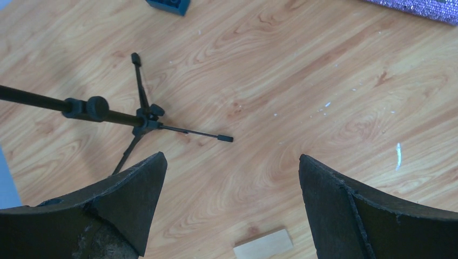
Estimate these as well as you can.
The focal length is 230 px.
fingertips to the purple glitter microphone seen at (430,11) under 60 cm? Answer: Yes.
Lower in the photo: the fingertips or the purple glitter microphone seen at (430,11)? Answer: The fingertips.
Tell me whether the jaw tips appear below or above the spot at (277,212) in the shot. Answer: Above.
